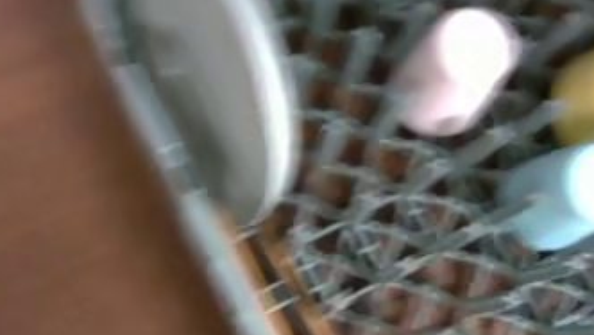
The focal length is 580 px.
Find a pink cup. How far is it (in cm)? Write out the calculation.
Pixel: (455, 63)
Opposite edges: (410, 128), (499, 16)
Size in the image = sqrt((499 - 410)**2 + (128 - 16)**2) = 143 px
Actual size ~ 10.4 cm
Depth = focal length * actual size / size in the image = 580 * 10.4 / 143 = 42.2 cm
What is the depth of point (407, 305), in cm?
47.2
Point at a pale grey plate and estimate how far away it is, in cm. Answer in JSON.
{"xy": [197, 81], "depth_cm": 39.5}
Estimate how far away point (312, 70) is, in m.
0.484
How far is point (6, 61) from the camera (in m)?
0.474
